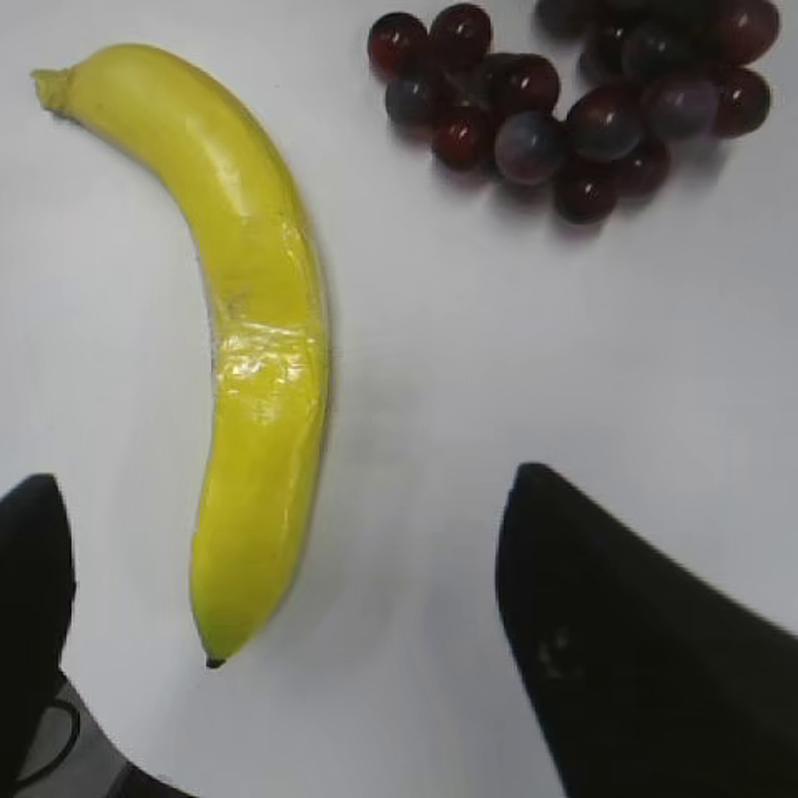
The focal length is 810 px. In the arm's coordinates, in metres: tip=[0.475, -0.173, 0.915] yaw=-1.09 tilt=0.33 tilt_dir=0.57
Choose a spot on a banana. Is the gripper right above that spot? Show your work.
Banana: pixel (251, 333)
Where the gripper would land: (293, 427)
Gap right in the image ≈ -0.011 m
Gap up in the image ≈ 0.025 m
Image right, in the arm's axes = (cos(yaw), sin(yaw)) = (cos(-1.09), sin(-1.09)) = (0.462, -0.887)
Image up, in the arm's axes = (-sin(yaw), cos(yaw)) = (0.887, 0.462)
Move = gap right · image right + gap up · image up = -0.011 · (0.462, -0.887) + 0.025 · (0.887, 0.462) = (0.017, 0.021) m
Target = tip + move = (0.475, -0.173) + (0.017, 0.021) = (0.492, -0.152) m
Length of the move = √(0.017² + 0.021²) = 0.027 m
Lined up (within 0.02 m)? 0.027 ≥ 0.02, so no
